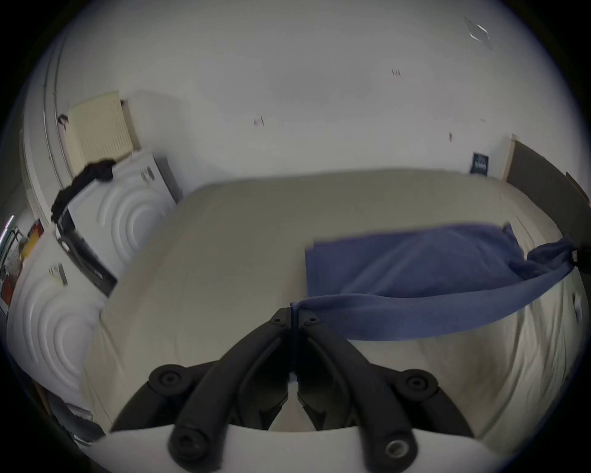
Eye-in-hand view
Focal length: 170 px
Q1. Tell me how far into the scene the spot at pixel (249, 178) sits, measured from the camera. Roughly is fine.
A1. 0.87 m

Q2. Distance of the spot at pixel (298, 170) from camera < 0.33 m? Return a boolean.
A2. false

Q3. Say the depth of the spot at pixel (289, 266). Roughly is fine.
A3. 0.35 m

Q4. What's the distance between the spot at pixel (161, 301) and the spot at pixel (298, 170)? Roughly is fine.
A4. 0.77 m

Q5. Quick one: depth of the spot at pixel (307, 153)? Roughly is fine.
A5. 0.76 m

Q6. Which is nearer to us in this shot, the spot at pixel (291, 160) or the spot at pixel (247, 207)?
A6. the spot at pixel (247, 207)

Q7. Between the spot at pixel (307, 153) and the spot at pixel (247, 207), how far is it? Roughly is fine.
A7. 0.41 m

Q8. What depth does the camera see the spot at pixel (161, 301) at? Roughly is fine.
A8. 0.32 m

